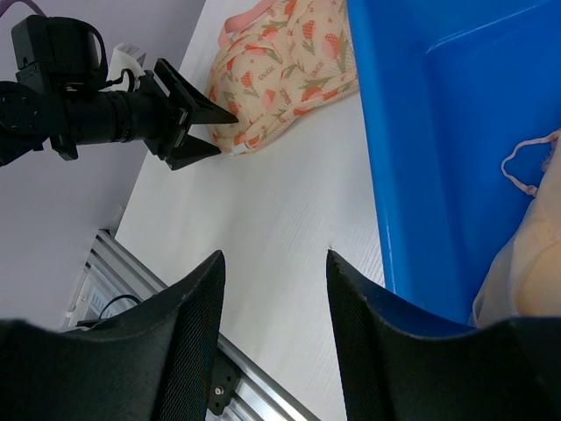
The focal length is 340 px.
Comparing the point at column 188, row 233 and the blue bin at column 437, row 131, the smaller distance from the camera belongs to the blue bin at column 437, row 131.
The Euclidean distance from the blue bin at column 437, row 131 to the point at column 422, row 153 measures five centimetres.
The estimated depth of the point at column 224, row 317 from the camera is forty-seven centimetres.
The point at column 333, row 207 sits forty centimetres from the camera.
